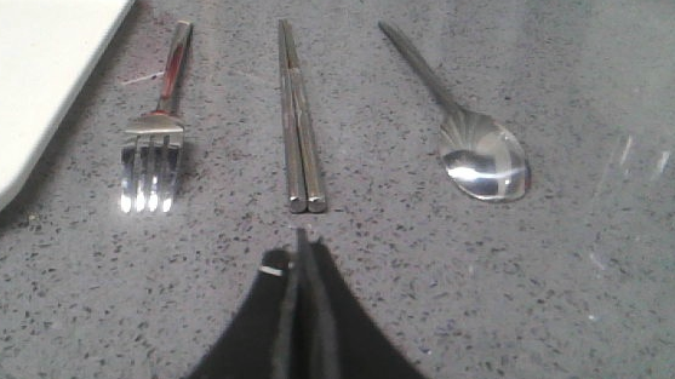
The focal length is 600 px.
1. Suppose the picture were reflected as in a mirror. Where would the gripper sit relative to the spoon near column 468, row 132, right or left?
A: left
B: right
B
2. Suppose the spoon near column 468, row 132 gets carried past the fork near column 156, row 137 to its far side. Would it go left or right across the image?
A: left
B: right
A
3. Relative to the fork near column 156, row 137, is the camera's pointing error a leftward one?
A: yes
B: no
B
